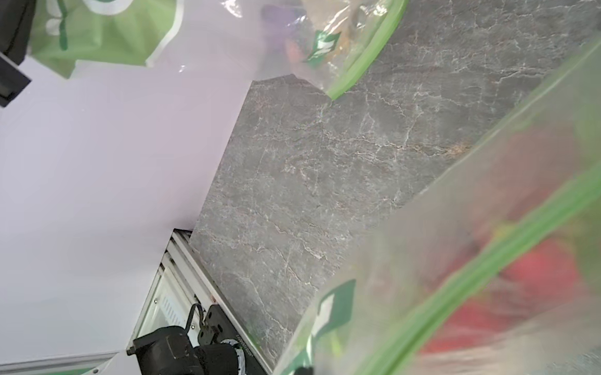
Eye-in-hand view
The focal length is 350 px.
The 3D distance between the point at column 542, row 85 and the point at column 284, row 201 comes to 339mm.
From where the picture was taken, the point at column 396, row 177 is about 400mm away.
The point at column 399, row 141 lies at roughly 408mm from the camera.
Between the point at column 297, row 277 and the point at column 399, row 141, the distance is 215mm.
